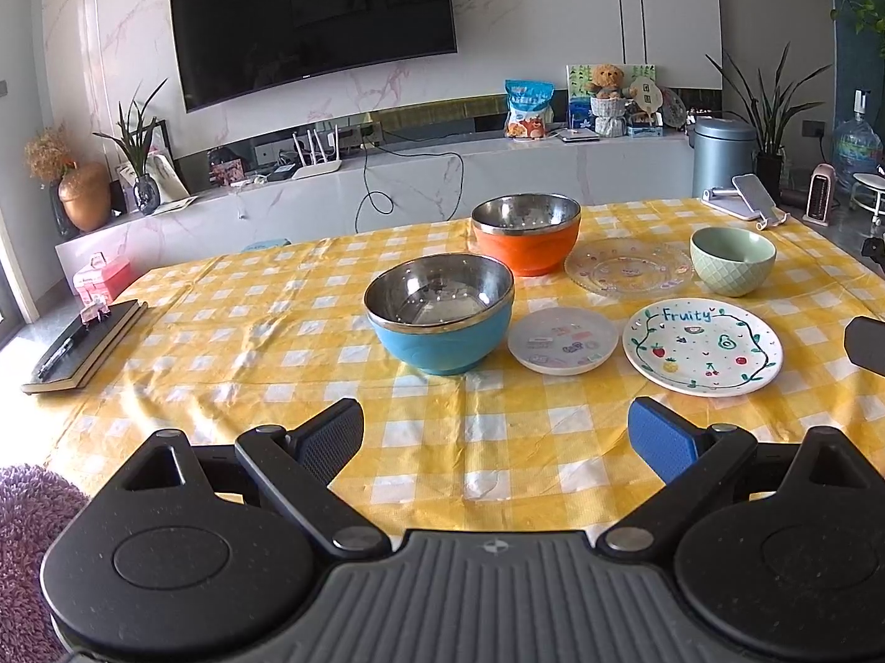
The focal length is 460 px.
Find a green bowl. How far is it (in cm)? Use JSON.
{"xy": [728, 269], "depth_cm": 42.1}
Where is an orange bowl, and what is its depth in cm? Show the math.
Position in the image: (535, 233)
Edge pixels: (475, 235), (577, 235)
Size in the image = 577 - 475 = 102 px
Real size: about 11.5 cm
Distance = focal length * real size / size in the image = 460 * 11.5 / 102 = 51.9 cm
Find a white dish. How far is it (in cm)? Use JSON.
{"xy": [704, 348], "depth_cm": 37.7}
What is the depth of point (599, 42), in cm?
170.6
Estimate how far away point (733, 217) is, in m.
0.650
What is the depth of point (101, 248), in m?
1.665
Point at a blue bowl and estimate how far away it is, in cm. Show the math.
Position in the image: (431, 308)
Edge pixels: (368, 314), (511, 314)
Size in the image = 511 - 368 = 143 px
Real size: about 11.9 cm
Distance = focal length * real size / size in the image = 460 * 11.9 / 143 = 38.3 cm
